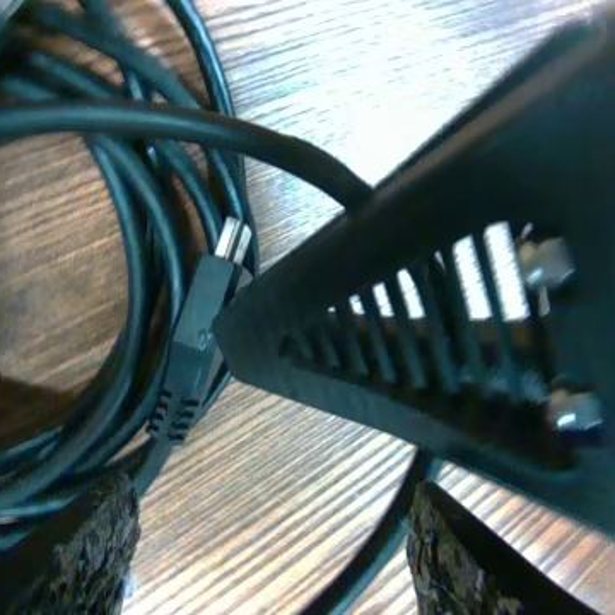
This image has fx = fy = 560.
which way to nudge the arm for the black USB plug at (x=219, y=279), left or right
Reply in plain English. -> Measured against the claw, the black USB plug at (x=219, y=279) lies left.
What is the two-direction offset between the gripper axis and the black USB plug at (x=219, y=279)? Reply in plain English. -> In the end effector's frame, pointing the fingers straight at the black USB plug at (x=219, y=279) calls for a shift of 1.2 cm left and 2.6 cm up.
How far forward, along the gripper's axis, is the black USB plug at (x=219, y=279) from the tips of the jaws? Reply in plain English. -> The forward distance from the fingertips along the approach axis to the black USB plug at (x=219, y=279) is 3.7 cm.
